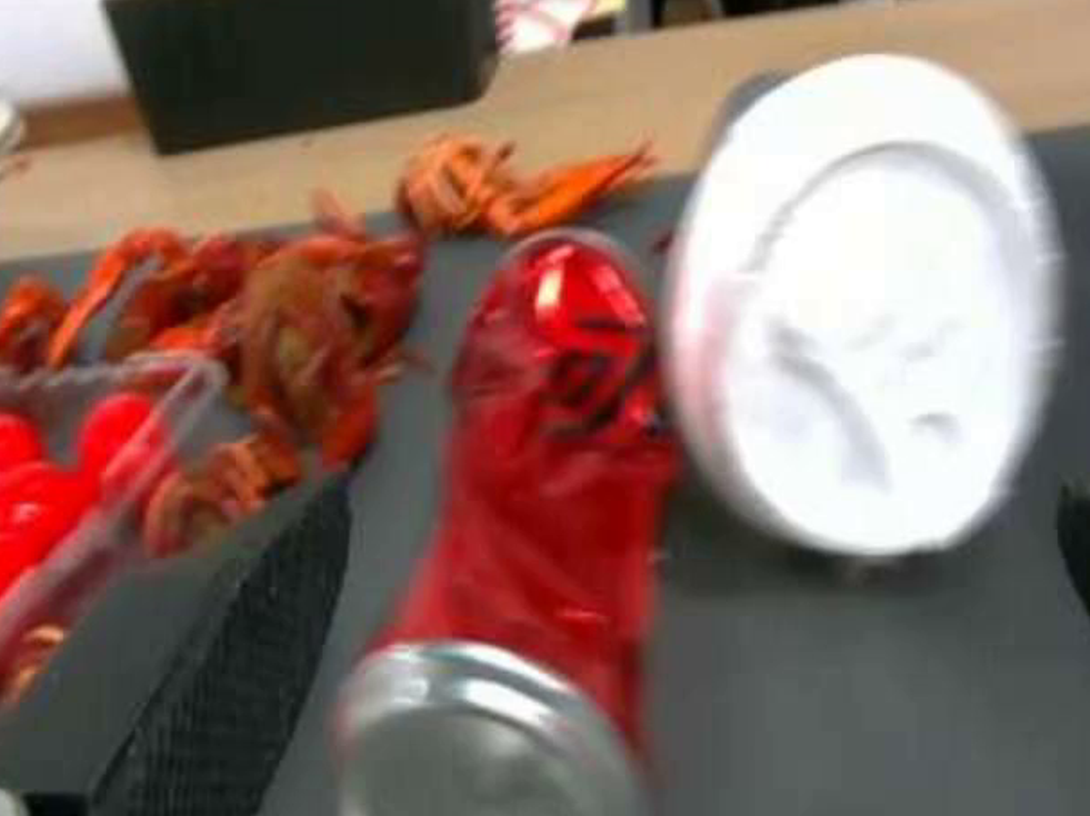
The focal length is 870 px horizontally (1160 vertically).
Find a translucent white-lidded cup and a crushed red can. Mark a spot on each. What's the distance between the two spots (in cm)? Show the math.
Translucent white-lidded cup: pixel (862, 298), depth ≈ 19.2 cm
Crushed red can: pixel (490, 716), depth ≈ 13.6 cm
Offset across the image ≈ 9.2 cm
Depth offset = 19.2 - 13.6 = 5.6 cm
Distance = sqrt(offset across the image^2 + depth offset^2) = sqrt(9.2^2 + 5.6^2) = 10.8 cm
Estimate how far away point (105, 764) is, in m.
0.071
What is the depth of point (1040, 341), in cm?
19.9
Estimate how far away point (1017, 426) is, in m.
0.203
